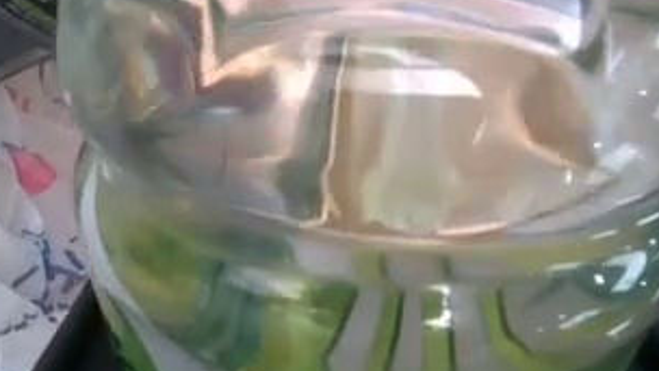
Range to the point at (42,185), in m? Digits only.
0.306
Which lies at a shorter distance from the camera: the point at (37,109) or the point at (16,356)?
point at (16,356)
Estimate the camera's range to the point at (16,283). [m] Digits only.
0.236
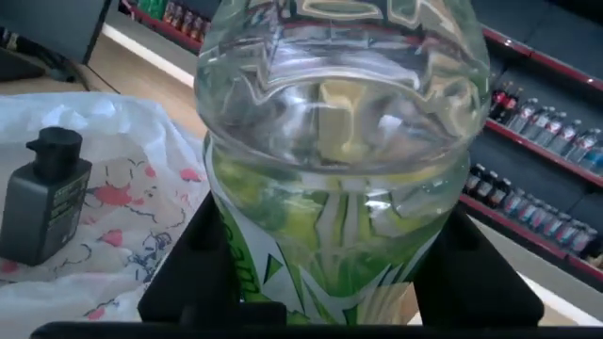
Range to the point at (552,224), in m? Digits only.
1.732
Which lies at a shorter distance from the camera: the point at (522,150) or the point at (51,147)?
point at (51,147)
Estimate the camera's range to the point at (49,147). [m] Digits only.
0.269
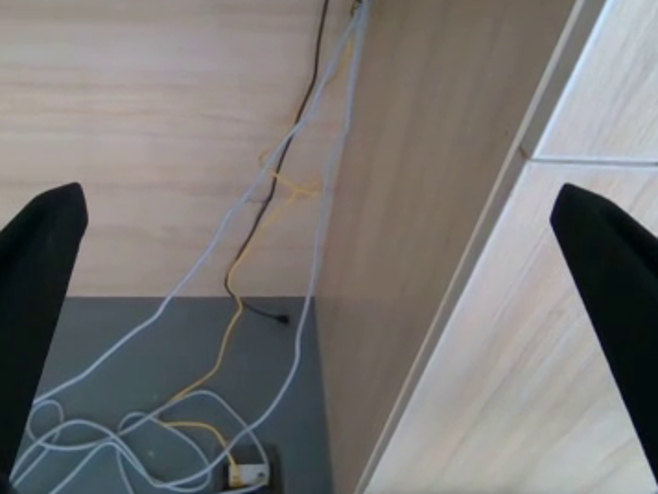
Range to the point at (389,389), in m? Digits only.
0.736
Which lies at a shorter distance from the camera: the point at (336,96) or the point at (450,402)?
point at (450,402)
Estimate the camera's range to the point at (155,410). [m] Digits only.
1.115
